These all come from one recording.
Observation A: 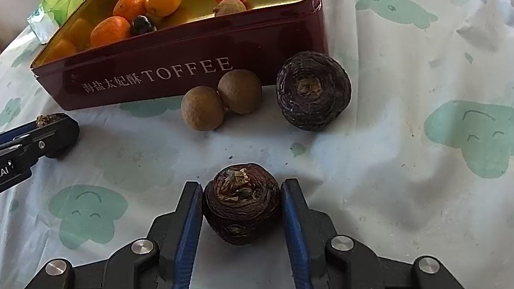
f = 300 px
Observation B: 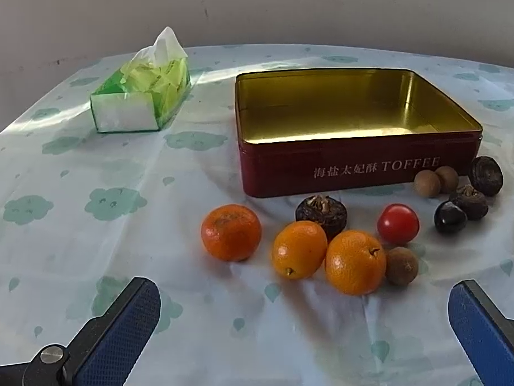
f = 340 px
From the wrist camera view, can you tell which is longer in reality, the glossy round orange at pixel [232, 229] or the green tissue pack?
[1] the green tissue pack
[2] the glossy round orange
1
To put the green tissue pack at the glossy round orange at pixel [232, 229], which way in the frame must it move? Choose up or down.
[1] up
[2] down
2
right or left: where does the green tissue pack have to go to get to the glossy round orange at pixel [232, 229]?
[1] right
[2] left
1
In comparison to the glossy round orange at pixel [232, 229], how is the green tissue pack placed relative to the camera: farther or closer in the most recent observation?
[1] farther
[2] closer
1
